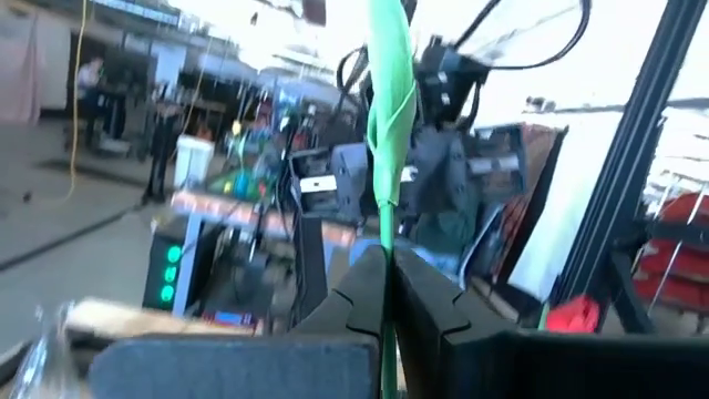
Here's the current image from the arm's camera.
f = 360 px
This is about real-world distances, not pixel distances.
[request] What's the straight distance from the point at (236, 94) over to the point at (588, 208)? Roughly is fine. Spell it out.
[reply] Five hundred fifteen centimetres
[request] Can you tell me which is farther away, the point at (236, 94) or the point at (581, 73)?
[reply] The point at (236, 94)
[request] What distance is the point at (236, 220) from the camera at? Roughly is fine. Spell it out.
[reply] One hundred fifty-five centimetres
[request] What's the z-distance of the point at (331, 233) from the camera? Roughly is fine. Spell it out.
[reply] One hundred sixty centimetres
